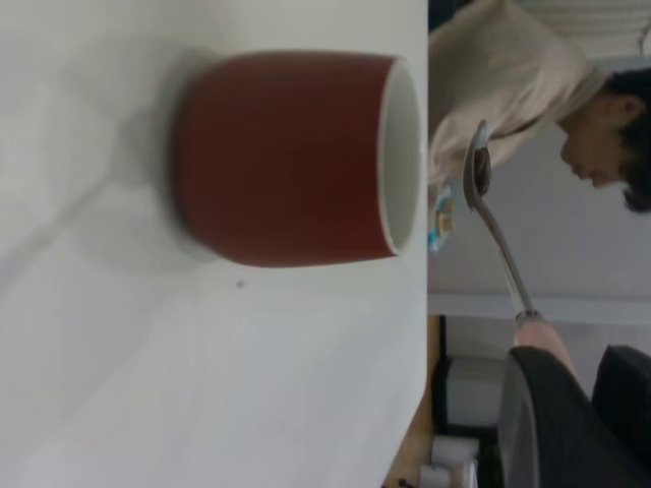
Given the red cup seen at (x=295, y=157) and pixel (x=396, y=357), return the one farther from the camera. pixel (x=396, y=357)
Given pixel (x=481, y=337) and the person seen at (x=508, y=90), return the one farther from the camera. pixel (x=481, y=337)
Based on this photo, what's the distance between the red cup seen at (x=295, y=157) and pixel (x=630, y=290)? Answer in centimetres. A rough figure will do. 158 centimetres
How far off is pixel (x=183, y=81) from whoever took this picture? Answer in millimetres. 259 millimetres
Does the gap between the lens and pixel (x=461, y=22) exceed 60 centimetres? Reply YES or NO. YES
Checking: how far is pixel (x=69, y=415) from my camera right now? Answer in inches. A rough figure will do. 8 inches
